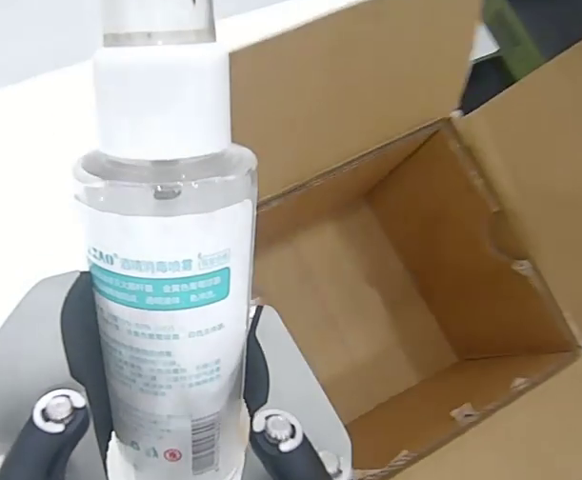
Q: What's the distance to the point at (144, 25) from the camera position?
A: about 8.7 cm
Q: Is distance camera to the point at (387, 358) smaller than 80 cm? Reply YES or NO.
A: YES
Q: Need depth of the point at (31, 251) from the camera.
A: about 45.6 cm
